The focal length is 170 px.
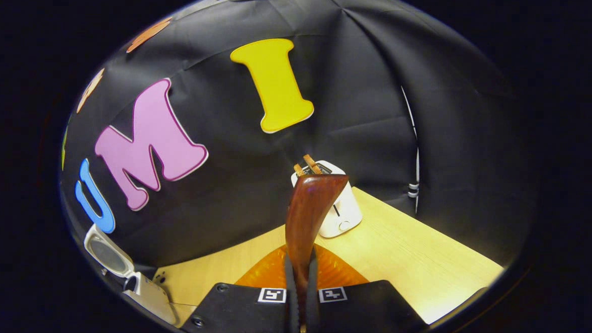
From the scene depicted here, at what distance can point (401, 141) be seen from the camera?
43.9 cm

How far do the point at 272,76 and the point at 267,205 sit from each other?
431mm

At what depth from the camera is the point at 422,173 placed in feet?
1.465

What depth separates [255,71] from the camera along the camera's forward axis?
0.335 meters

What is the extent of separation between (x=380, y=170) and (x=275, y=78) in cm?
45.3

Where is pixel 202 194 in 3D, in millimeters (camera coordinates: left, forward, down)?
(269, 403, 90)

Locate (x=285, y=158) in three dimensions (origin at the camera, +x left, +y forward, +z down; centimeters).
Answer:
(3.0, 46.4, -2.7)

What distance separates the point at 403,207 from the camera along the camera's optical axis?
1.663ft

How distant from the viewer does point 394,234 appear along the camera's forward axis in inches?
10.96

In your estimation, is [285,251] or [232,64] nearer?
[285,251]

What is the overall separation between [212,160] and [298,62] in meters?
0.386

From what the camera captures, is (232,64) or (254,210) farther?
(254,210)

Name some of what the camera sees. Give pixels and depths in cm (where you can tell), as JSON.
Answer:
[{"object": "cooker", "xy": [146, 292]}, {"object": "white toaster-shaped box", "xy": [337, 209], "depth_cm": 32.4}, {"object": "brown wooden spoon", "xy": [307, 216], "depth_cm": 8.8}]

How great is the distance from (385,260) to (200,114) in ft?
1.822

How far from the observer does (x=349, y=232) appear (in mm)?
353

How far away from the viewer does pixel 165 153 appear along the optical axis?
1.040 ft

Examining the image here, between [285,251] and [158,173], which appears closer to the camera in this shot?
[285,251]

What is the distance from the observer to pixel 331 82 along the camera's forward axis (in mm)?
404
